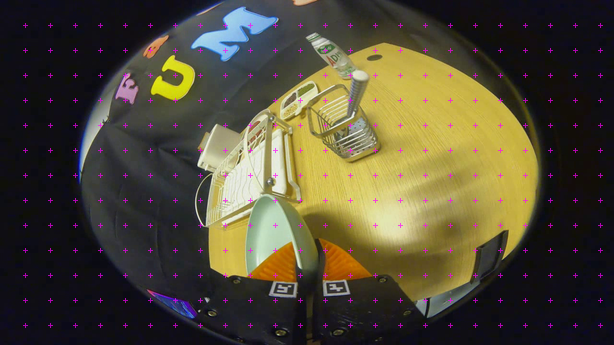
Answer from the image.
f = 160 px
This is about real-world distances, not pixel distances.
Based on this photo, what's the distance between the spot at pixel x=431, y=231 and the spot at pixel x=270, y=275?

Roughly 19.2 centimetres.

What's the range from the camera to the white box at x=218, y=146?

Roughly 53.5 centimetres.

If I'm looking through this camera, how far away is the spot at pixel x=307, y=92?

Roughly 44.6 centimetres.

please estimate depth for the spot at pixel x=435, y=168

Roughly 16.7 centimetres.

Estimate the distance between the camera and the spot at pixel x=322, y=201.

Roughly 27.7 centimetres.

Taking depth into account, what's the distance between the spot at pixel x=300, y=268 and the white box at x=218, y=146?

Roughly 61.0 centimetres.

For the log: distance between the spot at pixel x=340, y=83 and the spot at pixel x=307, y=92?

Roughly 11.8 centimetres.

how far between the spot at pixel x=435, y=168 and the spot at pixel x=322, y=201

Roughly 19.8 centimetres.

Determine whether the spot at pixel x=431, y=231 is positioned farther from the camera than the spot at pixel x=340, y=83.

Nope.

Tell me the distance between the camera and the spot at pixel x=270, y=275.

Roughly 8.1 centimetres.

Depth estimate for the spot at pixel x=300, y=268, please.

Roughly 9.1 centimetres.

